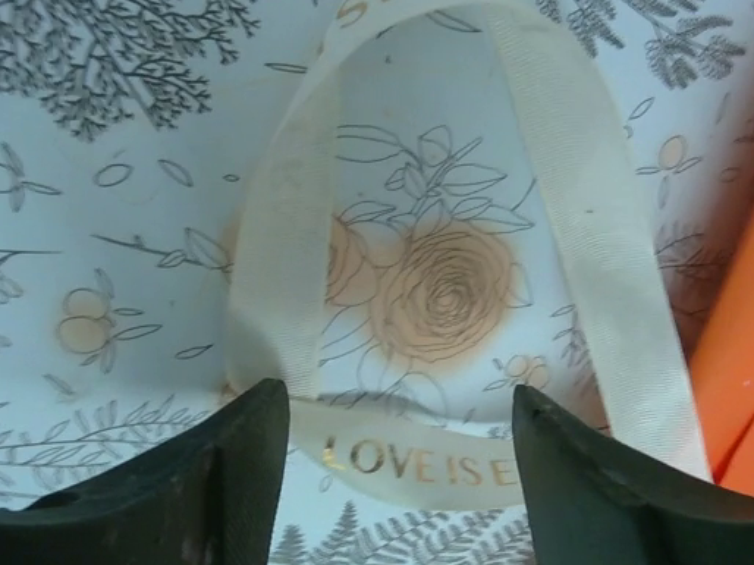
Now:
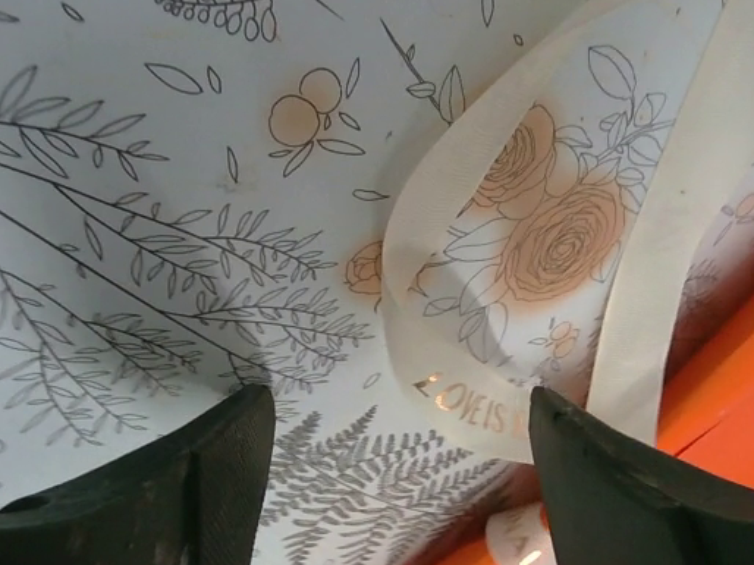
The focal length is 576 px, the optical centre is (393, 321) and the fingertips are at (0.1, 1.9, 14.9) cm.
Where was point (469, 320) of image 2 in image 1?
[390, 399]
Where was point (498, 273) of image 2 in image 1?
[386, 351]
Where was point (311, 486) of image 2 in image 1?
out of view
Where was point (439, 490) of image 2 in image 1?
[498, 548]
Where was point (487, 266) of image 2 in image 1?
[367, 350]
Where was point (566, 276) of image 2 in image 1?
[475, 319]
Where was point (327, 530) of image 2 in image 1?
out of view
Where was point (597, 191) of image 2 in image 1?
[441, 237]
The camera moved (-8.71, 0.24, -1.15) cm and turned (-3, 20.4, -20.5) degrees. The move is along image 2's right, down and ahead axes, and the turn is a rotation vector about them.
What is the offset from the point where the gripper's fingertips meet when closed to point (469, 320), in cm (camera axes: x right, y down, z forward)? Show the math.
Match in image 1: (390, 399)
Lens distortion: small
With the camera's turn undone = (390, 399) rotated by (3, -20.4, 20.5) degrees = (156, 329)
Parallax in x = 156 - 469 = -313 px
Pixels from centre = 156 - 393 = -237 px
Depth = (focal length × move right - pixels from centre × move ahead) / parallax = (576 × (-8.71) - (-237) × (-1.15)) / (-313) = (-5016.96 - 272.55) / (-313) = -5289.51 / (-313) = 16.9 cm
Right of the camera = (x - centre x) × depth / focal length = (469 - 393) × 16.9 / 576 = 2.2 cm
Down from the camera = (y - centre y) × depth / focal length = (320 - 321) × 16.9 / 576 = 0.0 cm
From the fingertips = (right, down, depth) - fingertips = (2.2, 0.0, 16.9) - (0.1, 1.9, 14.9) = (2.1, -1.9, 2.0) cm
Would the fingertips close on that exact spot? no
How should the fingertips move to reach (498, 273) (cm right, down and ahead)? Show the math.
Match in image 1: (386, 351)
Lens distortion: small
With the camera's turn undone = (386, 351) rotated by (3, -20.4, 20.5) degrees = (170, 279)
Parallax in x = 170 - 498 = -328 px
Pixels from centre = 170 - 393 = -223 px
Depth = (focal length × move right - pixels from centre × move ahead) / parallax = (576 × (-8.71) - (-223) × (-1.15)) / (-328) = (-5016.96 - 256.45) / (-328) = -5273.41 / (-328) = 16.1 cm
Right of the camera = (x - centre x) × depth / focal length = (498 - 393) × 16.1 / 576 = 2.9 cm
Down from the camera = (y - centre y) × depth / focal length = (273 - 321) × 16.1 / 576 = -1.3 cm
From the fingertips = (right, down, depth) - fingertips = (2.9, -1.3, 16.1) - (0.1, 1.9, 14.9) = (2.8, -3.2, 1.2) cm
Would the fingertips close on that exact spot? no
